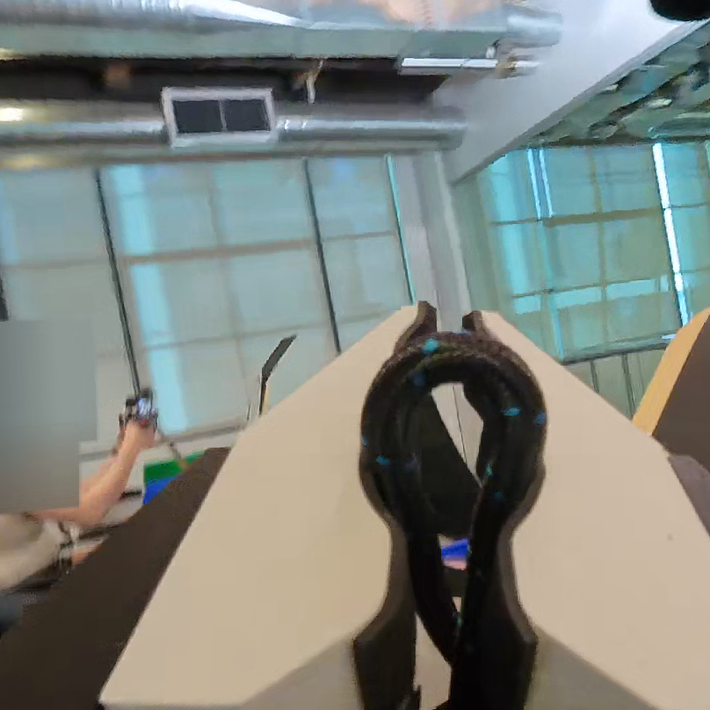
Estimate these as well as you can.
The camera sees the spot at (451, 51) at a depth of 4156 mm.
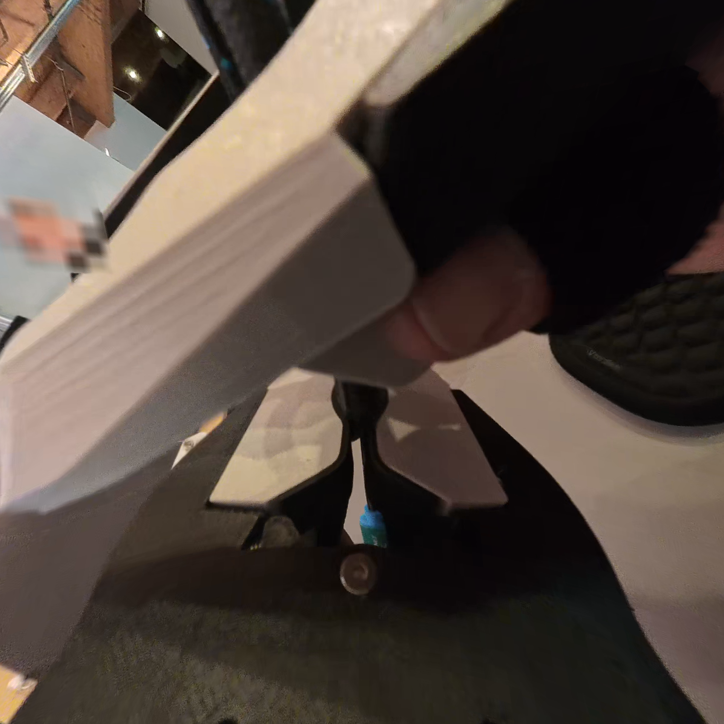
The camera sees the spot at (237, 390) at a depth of 36 mm.
